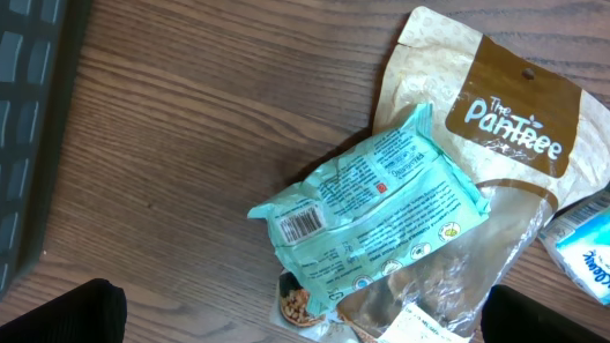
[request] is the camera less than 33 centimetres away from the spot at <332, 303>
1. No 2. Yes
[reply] 2
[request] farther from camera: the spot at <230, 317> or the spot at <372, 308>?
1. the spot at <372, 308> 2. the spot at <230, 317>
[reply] 2
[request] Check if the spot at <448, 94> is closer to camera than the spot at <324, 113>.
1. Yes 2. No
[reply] 1
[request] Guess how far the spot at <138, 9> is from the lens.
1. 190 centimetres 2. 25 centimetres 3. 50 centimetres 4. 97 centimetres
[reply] 2
